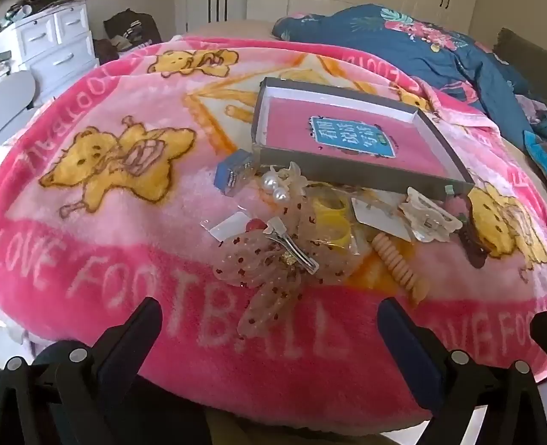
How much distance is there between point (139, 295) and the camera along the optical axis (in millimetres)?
174

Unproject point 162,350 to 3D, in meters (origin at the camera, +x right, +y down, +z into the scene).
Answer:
(-0.077, 0.088, 0.154)

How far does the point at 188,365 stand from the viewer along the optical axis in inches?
6.02

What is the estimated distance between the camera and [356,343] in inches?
6.95

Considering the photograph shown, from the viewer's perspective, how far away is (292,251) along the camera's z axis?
0.18 metres

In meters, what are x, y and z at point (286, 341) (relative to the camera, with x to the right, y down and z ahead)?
(0.010, 0.084, 0.173)

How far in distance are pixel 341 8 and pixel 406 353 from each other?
2.89 m

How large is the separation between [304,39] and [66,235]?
2.827 ft

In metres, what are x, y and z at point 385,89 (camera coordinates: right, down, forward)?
(0.261, -0.311, 0.515)

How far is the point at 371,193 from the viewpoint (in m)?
0.29

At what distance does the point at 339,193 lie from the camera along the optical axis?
26.7 centimetres

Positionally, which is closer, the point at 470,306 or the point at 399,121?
the point at 470,306

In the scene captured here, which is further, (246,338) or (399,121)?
(399,121)

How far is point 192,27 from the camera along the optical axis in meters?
2.57

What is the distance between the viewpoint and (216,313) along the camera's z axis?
17.7 centimetres

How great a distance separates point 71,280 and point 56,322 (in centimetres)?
4.1

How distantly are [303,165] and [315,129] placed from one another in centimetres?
11.9

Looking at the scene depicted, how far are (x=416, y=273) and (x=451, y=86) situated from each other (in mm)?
725

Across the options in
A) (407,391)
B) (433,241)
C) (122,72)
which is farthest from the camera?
(122,72)

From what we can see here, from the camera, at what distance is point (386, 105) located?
43.4 cm

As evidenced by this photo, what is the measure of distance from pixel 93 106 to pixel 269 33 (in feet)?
3.19

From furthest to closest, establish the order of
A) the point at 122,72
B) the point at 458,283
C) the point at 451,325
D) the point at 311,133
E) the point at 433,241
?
1. the point at 122,72
2. the point at 311,133
3. the point at 433,241
4. the point at 458,283
5. the point at 451,325

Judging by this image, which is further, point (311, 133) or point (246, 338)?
point (311, 133)
